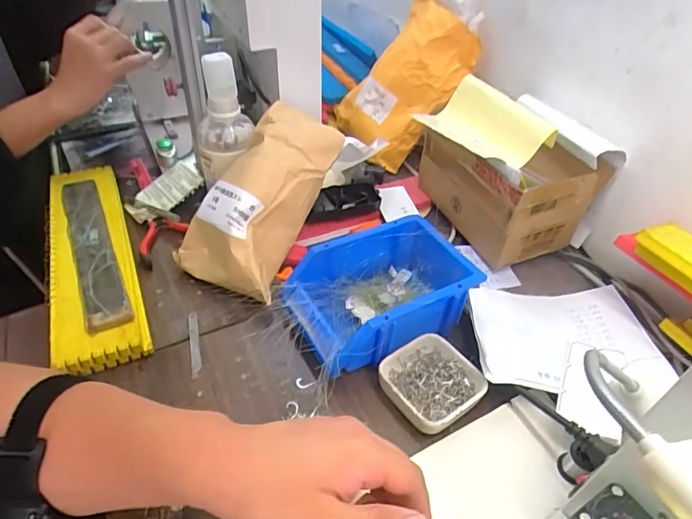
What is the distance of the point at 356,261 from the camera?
0.522 meters

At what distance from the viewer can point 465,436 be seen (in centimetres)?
42.5

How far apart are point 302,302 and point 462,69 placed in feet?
1.379

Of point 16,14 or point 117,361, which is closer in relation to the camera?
point 117,361

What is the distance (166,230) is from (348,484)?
0.463m

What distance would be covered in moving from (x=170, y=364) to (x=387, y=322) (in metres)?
0.223

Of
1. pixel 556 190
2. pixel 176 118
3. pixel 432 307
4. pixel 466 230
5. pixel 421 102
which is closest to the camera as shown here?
pixel 432 307

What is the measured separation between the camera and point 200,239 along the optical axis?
54.1 cm

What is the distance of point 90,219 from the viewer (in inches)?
22.83

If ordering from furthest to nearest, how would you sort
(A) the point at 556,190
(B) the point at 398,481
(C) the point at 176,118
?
(C) the point at 176,118 > (A) the point at 556,190 > (B) the point at 398,481

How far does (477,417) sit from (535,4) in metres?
0.512

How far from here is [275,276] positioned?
1.830 ft

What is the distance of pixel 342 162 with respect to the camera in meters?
0.639

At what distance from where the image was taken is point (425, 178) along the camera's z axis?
2.203ft

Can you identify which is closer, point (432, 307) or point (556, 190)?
point (432, 307)

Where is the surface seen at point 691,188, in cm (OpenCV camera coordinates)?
(38.0, -7.8, 51.2)

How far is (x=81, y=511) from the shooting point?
298 mm

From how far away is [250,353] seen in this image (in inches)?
18.77

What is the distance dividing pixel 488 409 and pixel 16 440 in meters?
0.376

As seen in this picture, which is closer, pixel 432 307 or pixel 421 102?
pixel 432 307

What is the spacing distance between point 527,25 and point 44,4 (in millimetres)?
846

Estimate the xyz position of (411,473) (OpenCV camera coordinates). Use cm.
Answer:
(4.0, 13.2, 28.7)

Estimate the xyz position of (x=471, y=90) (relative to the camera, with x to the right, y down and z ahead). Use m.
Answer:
(0.149, -0.200, 0.550)
